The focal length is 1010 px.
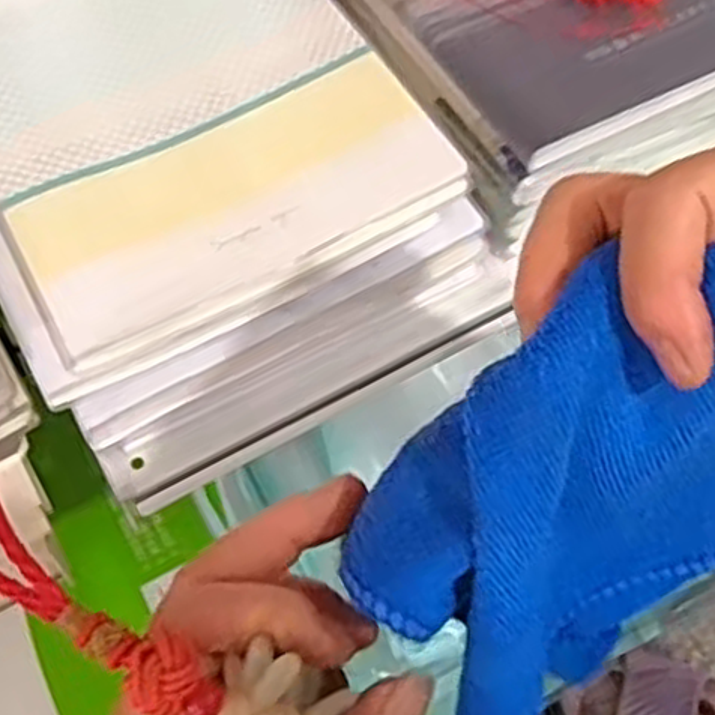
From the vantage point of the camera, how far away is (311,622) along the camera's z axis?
248 mm

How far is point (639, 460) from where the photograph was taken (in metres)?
0.25

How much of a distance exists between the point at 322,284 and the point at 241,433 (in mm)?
84

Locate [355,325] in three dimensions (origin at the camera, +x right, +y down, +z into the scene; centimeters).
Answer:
(-0.2, -1.5, 44.5)

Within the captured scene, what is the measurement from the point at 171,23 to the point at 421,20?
0.383ft

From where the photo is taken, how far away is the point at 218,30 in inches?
18.31

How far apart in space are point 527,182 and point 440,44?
0.08 m

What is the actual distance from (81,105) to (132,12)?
60 mm

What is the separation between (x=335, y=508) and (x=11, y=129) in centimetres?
25.7

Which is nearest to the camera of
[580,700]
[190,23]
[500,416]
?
[500,416]

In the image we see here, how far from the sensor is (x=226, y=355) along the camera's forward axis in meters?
0.42

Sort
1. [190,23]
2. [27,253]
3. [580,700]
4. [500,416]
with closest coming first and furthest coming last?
[500,416]
[27,253]
[190,23]
[580,700]

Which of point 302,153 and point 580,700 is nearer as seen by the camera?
point 302,153

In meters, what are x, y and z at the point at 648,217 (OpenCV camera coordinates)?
(0.064, -0.031, 0.227)

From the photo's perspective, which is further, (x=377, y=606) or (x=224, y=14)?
(x=224, y=14)

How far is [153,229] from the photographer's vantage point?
410 millimetres

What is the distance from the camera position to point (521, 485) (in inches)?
9.52

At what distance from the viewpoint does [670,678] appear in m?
1.05

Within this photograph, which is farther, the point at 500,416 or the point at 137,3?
the point at 137,3

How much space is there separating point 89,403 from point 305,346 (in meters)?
0.10

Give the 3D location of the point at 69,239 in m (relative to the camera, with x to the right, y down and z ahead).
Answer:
(-0.117, -0.048, 0.405)

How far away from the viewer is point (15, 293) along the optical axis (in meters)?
0.40

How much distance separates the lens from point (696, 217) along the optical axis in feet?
0.74
